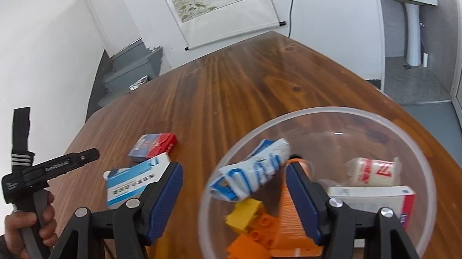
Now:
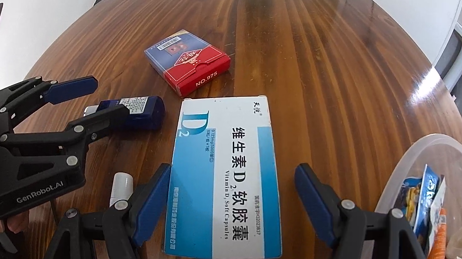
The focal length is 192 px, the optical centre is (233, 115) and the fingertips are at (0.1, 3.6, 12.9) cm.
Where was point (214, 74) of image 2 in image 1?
[171, 145]
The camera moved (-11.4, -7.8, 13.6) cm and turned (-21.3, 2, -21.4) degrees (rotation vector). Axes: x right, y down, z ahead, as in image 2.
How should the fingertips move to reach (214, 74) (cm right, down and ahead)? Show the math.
Match in image 1: (171, 145)
Lens distortion: too large to triangulate
Estimated depth ≈ 17.9 cm
Right of the camera ≈ -1.9 cm
Down from the camera ≈ -3.9 cm
From the fingertips = (right, down, depth) - fingertips = (-1.9, -3.9, 17.9) - (0.1, 3.6, 12.9) = (-2.0, -7.5, 5.0) cm
Between the fingers? no
